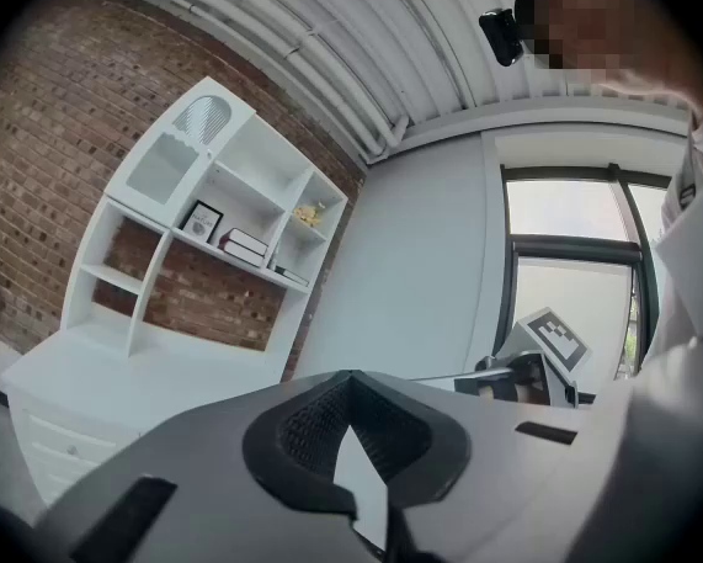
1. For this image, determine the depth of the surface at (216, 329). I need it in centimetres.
about 89.1 cm
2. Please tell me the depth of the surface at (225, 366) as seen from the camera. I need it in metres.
about 0.787 m
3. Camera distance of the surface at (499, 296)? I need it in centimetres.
about 70.8 cm
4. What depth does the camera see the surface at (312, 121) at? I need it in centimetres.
about 120.2 cm
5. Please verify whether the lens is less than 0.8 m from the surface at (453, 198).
nope
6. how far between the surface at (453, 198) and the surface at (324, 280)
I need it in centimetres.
about 108.8 cm
